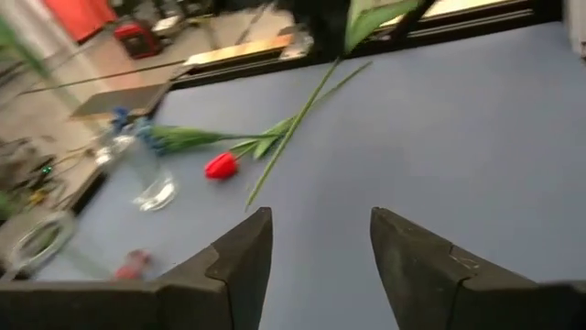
Estimate, in the real 3D scene, the distance from the point at x=549, y=183 to the point at x=223, y=143.
[A] 0.74 metres
[B] 0.42 metres
Answer: B
Distance of the point at x=295, y=271 from the lens?
[A] 0.03 metres
[B] 0.07 metres
[C] 0.15 metres
[D] 0.30 metres
Answer: D
Which has more distance from the camera: the point at x=203, y=166 or the point at x=99, y=82?
[A] the point at x=99, y=82
[B] the point at x=203, y=166
Answer: A
Depth-wise, which is further back, the point at x=549, y=183 or the point at x=567, y=244?
[A] the point at x=567, y=244
[B] the point at x=549, y=183
Answer: B
